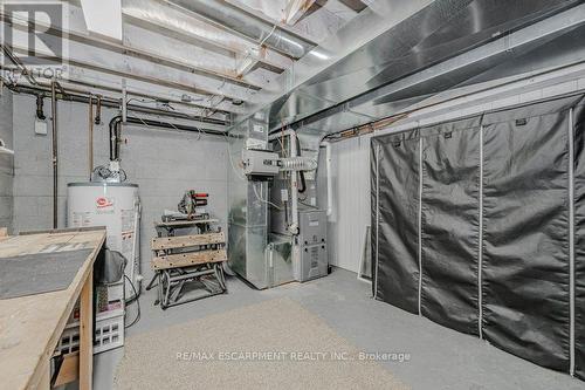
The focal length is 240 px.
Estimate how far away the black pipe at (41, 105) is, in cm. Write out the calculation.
Edge pixels: (38, 94), (41, 119)
Physical span ≈ 29.0 cm
Apparent span = √((41 - 38)² + (119 - 94)²) = 25 px
Distance from the camera = focal length · physical span / apparent span = 240 · 29.0 / 25 = 278.4 cm
